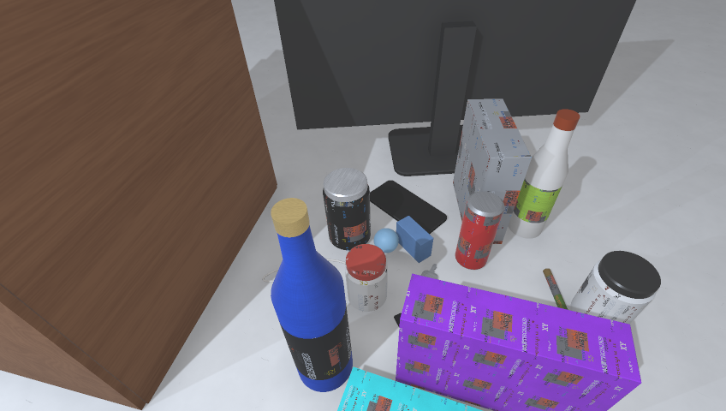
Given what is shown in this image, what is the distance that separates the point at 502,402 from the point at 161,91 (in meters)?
0.54

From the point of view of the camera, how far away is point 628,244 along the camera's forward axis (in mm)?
658

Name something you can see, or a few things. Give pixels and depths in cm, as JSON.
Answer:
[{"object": "can", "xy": [479, 229], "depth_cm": 56.0}, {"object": "bottle", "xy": [310, 302], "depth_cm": 36.3}, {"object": "phone", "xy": [407, 205], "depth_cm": 73.2}, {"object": "jar", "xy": [617, 288], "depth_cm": 47.4}]

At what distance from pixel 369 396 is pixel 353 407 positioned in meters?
0.02

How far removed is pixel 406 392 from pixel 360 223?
0.26 meters

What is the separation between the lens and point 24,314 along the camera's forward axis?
1.078ft

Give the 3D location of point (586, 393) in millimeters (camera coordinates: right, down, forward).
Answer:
(224, 188, 382)

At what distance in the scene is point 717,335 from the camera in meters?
0.54

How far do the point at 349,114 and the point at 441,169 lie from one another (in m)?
0.22

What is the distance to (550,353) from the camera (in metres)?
0.36

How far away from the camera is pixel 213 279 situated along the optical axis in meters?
0.61

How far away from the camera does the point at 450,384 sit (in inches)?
18.25

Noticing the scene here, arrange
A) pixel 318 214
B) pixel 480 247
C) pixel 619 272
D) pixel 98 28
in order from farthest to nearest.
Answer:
pixel 318 214
pixel 480 247
pixel 619 272
pixel 98 28

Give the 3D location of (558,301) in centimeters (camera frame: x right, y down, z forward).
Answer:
(29.4, 14.5, 57.3)

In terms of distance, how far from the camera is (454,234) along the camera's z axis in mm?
687

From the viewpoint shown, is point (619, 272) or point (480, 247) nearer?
point (619, 272)

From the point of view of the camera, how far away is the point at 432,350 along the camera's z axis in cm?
41.8

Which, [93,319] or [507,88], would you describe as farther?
[507,88]
